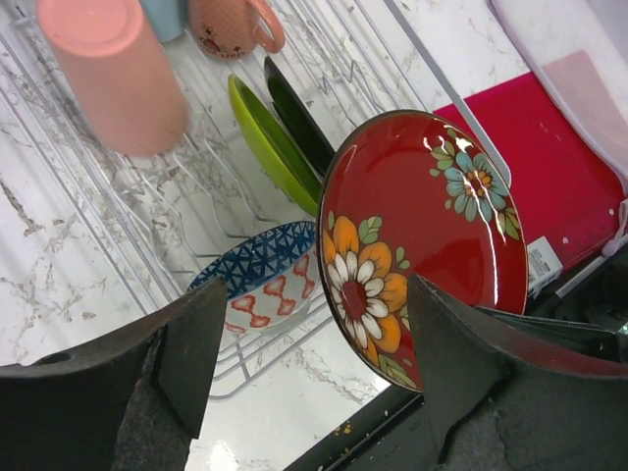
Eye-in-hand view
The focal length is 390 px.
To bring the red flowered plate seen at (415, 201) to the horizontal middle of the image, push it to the left.
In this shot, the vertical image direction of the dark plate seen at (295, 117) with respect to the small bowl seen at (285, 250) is up.
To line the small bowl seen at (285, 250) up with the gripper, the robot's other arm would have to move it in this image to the right.
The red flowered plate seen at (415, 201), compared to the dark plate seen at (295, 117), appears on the right side in the image.
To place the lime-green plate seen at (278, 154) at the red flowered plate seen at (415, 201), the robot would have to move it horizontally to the right in the image.
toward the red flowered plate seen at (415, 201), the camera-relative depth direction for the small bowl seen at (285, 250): closer
